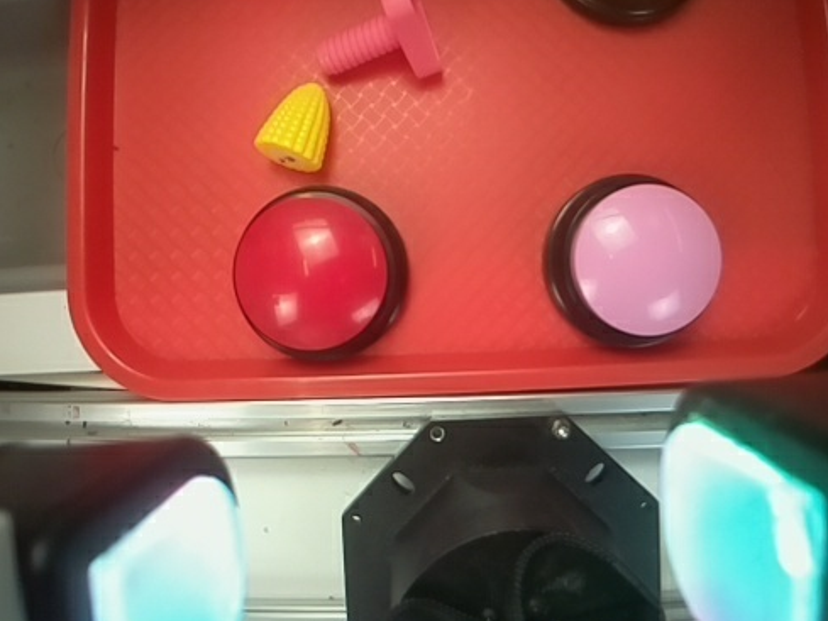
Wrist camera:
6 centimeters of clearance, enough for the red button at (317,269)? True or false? false
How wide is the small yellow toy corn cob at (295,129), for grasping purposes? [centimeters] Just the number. 3.0
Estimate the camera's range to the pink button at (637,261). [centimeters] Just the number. 26.0
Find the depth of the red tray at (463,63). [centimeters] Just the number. 29.4
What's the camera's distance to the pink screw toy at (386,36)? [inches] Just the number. 10.7
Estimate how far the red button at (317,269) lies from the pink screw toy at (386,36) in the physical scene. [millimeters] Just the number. 120
